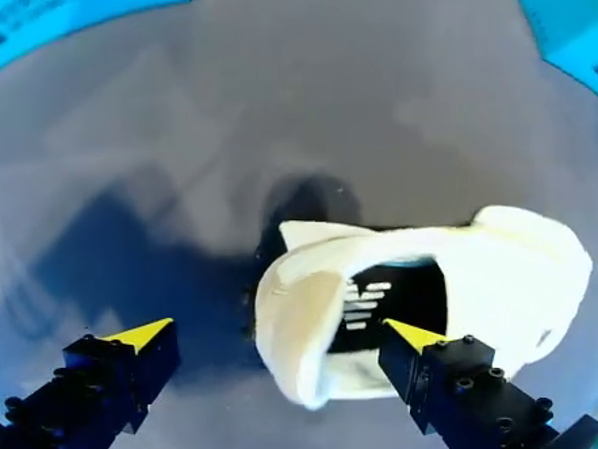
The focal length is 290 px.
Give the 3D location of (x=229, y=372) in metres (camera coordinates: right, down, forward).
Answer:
(-0.054, 0.119, 0.202)

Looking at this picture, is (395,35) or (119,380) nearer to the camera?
(119,380)

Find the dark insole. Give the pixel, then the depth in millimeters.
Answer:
(371,298), 176 millimeters

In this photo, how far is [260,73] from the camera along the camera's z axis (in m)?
0.196

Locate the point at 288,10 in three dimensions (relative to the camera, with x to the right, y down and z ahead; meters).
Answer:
(-0.006, -0.183, 0.195)

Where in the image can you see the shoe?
(513, 277)

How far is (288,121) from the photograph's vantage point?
0.651 ft

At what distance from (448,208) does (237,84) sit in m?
0.192

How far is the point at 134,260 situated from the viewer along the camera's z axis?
0.640ft

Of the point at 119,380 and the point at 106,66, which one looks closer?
the point at 119,380

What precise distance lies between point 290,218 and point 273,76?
4.29 inches

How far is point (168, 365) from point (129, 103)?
0.202 m

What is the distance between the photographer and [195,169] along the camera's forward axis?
0.642 feet

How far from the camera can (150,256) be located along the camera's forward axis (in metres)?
0.196

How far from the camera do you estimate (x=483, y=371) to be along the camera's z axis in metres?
0.063

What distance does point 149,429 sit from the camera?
0.199 meters

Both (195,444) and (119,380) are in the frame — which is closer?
(119,380)

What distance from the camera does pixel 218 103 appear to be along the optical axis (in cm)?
19.5

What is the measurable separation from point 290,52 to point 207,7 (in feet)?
0.303
